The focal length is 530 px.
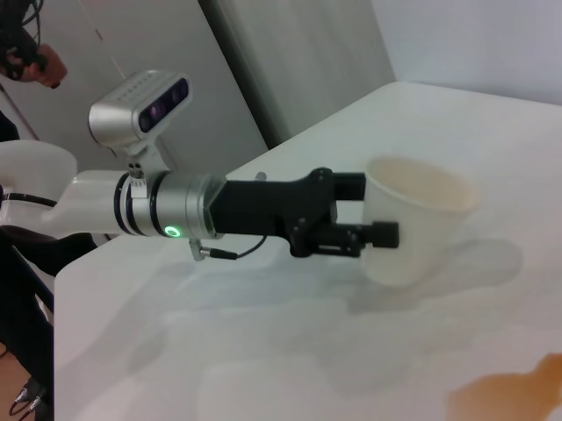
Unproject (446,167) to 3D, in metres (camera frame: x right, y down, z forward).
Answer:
(0.177, -0.050, 0.592)

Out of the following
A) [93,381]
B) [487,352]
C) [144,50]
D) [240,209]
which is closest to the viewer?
[487,352]

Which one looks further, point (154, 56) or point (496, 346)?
point (154, 56)

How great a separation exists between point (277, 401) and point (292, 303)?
11.0cm

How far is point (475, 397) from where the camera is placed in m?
0.335

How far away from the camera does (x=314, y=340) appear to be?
0.434 meters

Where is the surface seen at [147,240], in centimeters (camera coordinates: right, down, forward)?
(-19.1, 4.0, 72.9)

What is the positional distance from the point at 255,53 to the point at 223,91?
270 mm

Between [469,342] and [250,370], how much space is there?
0.564 ft

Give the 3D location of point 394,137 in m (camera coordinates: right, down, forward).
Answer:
(0.144, -0.100, 0.710)

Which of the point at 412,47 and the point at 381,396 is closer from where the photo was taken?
the point at 381,396

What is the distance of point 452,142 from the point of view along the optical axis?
2.084 feet

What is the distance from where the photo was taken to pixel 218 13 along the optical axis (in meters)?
1.767

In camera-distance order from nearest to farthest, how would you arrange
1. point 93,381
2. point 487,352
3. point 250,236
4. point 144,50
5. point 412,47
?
point 487,352 → point 93,381 → point 250,236 → point 412,47 → point 144,50

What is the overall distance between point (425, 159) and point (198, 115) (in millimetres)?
1377

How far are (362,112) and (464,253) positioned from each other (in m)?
0.430

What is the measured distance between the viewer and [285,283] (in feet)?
1.703

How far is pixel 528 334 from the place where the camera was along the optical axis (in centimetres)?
36.1

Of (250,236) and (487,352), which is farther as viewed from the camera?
(250,236)

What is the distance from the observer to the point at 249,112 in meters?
1.924

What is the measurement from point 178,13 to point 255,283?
1421mm

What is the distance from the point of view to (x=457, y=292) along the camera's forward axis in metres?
0.420

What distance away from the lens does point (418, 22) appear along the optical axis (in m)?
0.759
